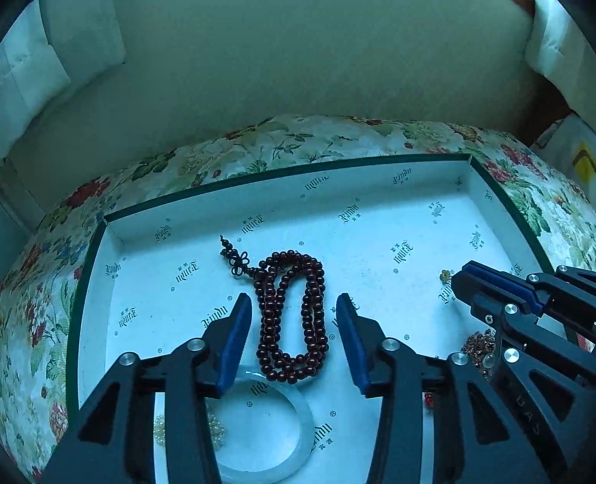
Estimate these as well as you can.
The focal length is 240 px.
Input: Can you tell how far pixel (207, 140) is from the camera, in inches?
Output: Approx. 11in
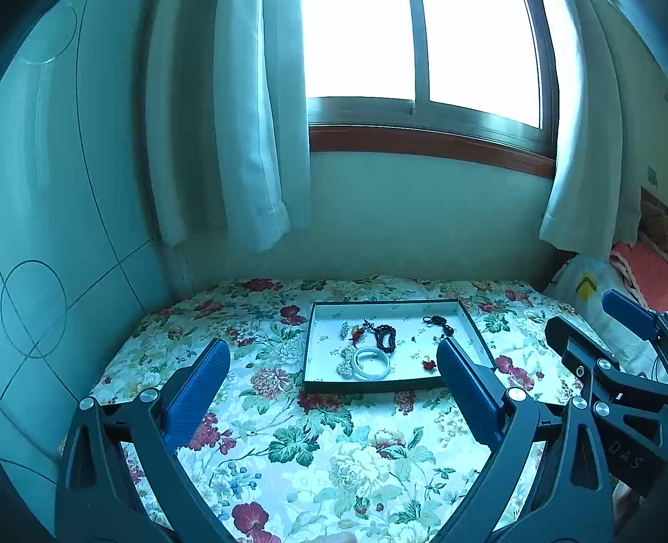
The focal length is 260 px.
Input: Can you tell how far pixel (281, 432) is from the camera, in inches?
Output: Approx. 12in
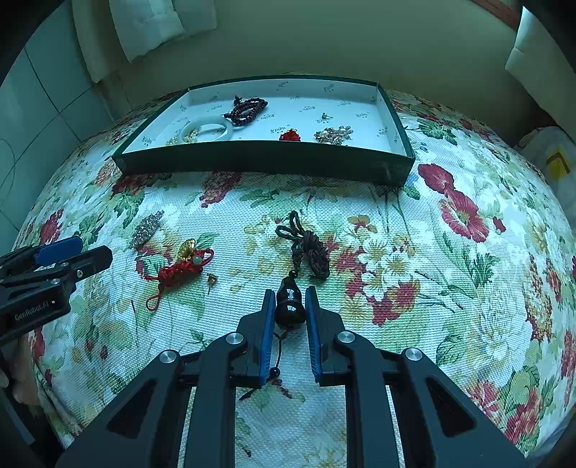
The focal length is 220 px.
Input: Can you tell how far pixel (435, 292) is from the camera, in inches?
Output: Approx. 5in
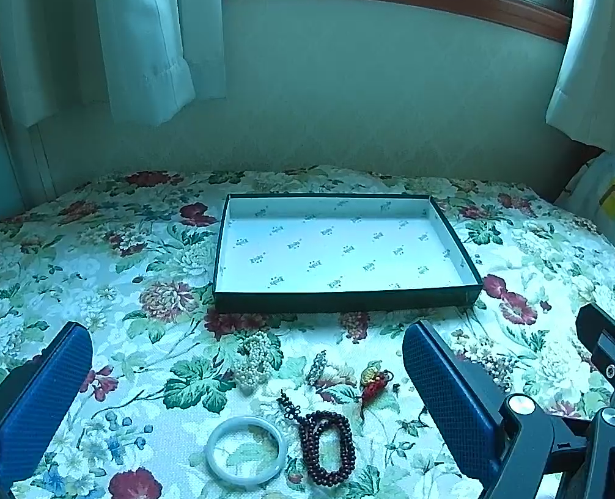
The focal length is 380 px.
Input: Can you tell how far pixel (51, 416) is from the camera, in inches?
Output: Approx. 3in
